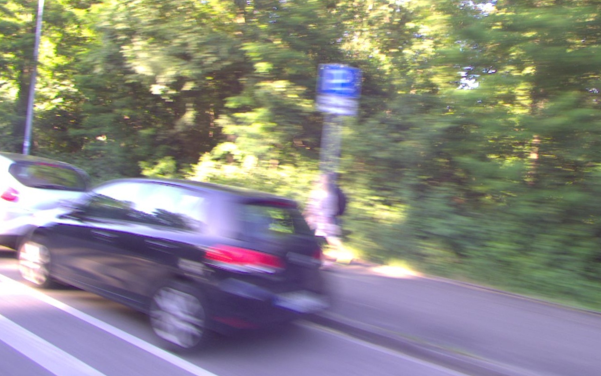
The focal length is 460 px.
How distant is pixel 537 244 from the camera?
8688 millimetres

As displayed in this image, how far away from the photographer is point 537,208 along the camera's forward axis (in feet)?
30.6

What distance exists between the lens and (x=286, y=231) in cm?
521

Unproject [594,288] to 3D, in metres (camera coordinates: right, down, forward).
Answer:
(5.16, 1.69, 7.50)

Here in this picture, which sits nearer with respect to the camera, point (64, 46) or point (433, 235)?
point (433, 235)

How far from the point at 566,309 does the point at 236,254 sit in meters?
5.58

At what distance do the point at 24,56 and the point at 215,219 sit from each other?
1734 cm

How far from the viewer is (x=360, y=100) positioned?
1408 centimetres

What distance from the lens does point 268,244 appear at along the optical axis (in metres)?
4.11

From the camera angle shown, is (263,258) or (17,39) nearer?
(263,258)

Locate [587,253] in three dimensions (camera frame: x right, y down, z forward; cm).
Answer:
(536, 118, 800)

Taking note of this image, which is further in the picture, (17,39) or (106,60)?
(17,39)

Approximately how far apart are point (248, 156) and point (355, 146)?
462cm

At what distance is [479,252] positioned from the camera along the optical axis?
8.95 meters

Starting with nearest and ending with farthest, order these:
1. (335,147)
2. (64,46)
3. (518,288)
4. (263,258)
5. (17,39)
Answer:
(263,258)
(518,288)
(335,147)
(17,39)
(64,46)

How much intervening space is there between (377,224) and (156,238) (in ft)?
22.8

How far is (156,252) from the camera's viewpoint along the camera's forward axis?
14.3ft

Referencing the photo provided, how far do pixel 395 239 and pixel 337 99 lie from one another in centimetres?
450

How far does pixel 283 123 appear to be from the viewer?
12.3 meters

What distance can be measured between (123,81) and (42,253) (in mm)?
12579

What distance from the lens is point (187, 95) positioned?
14296 mm

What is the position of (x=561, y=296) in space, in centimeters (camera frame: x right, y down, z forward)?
(449, 179, 740)

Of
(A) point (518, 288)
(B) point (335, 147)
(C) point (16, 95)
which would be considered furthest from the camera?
(C) point (16, 95)
